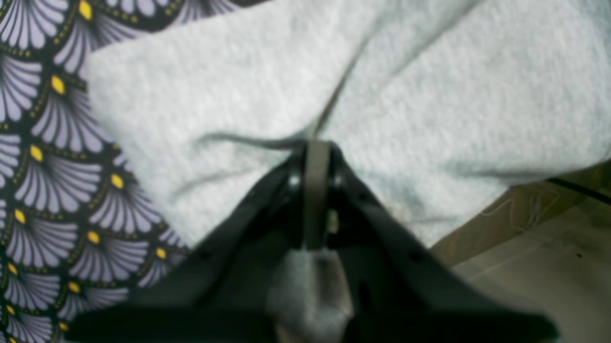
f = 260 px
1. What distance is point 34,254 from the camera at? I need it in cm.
10.6 cm
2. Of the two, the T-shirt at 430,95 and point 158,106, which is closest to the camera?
point 158,106
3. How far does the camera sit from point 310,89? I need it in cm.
10.6 cm
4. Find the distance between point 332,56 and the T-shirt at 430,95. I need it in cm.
5.3 cm
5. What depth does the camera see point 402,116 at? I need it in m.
0.122 m
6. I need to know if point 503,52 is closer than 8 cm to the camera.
no
